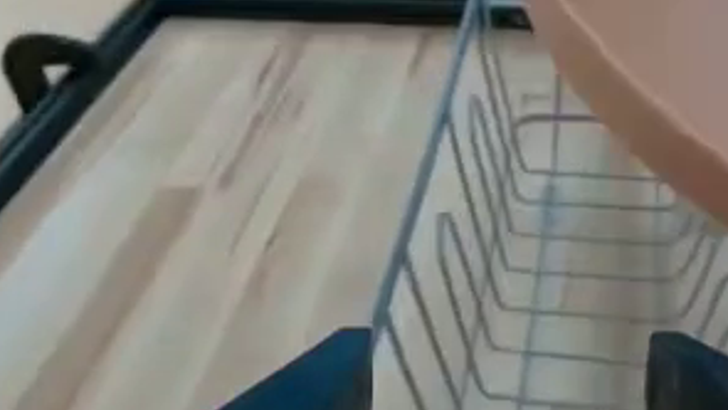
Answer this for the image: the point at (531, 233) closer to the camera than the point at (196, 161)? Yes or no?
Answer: yes
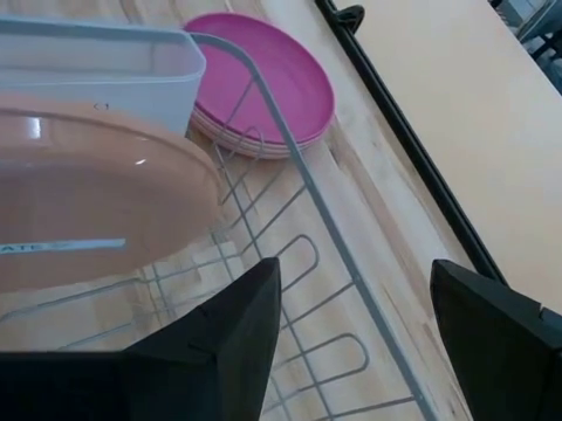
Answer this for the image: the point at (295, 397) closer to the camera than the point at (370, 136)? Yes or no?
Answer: yes
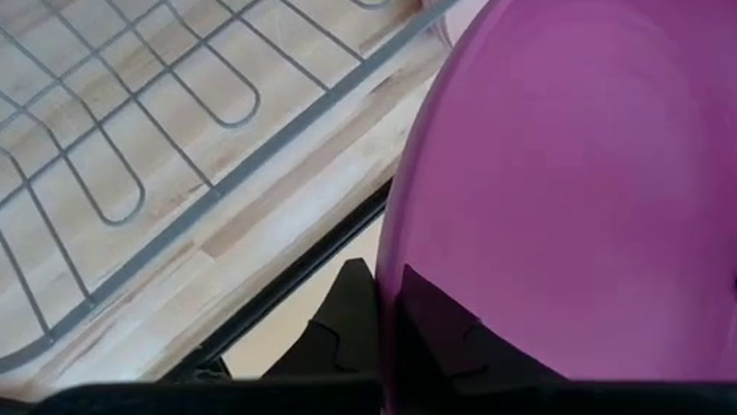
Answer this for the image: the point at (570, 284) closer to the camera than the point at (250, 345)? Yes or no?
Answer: yes
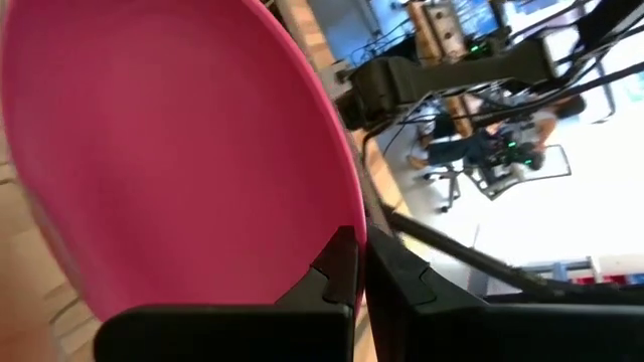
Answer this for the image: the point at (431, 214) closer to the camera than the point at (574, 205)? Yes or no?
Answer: yes
